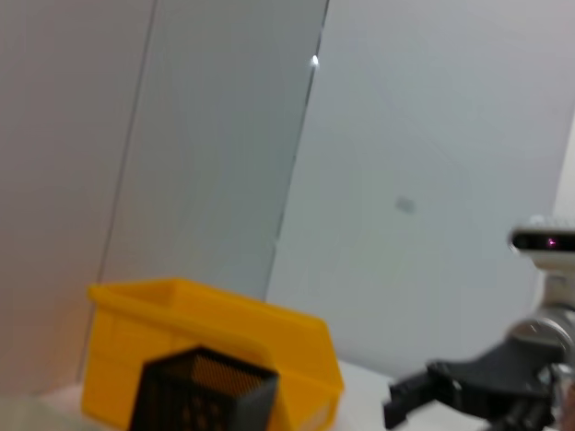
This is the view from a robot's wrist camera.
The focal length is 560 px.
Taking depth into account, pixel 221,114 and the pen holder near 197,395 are 43.7 centimeters apart.
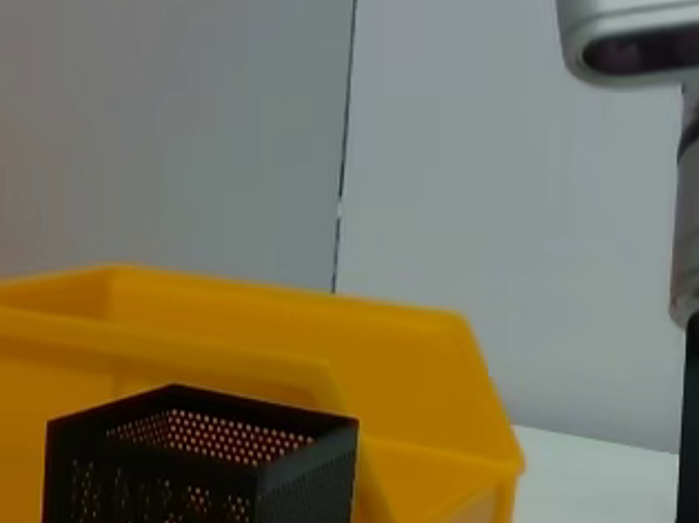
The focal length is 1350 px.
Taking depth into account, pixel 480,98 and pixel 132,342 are 48.1 centimeters apart.
